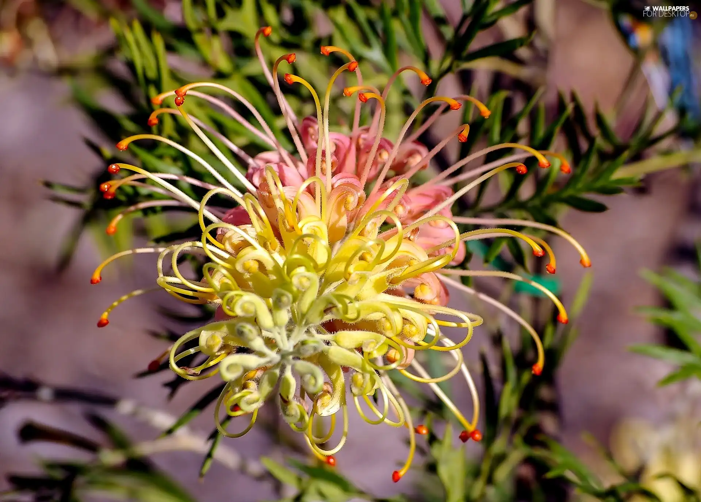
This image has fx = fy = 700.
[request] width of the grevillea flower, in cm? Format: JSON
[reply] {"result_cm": 9.5}
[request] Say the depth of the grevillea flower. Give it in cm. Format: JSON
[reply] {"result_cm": 14.2}
